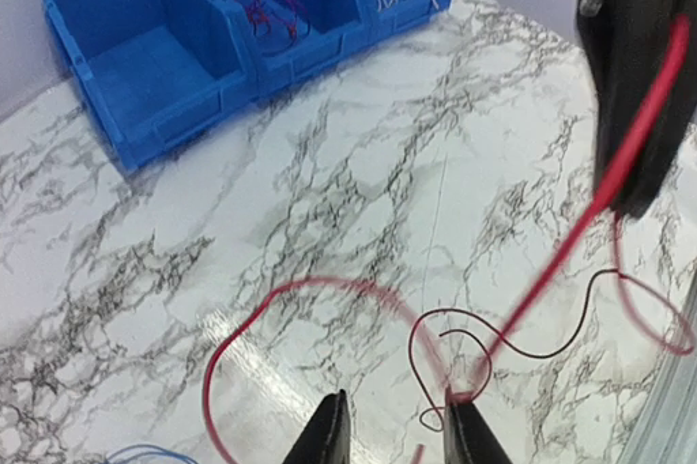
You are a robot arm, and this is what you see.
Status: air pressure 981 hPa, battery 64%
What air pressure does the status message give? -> 981 hPa
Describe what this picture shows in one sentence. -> A gripper is working over a marble-patterned surface with loose red and dark wires on it, and there are blue plastic bins at the back.
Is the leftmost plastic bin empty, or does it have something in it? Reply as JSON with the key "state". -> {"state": "empty"}
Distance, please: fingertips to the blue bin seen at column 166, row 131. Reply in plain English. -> Estimated at 14.4 inches.
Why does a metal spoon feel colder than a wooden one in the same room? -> Metal conducts heat away from your hand faster than wood does.
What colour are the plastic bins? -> The plastic bins are blue.
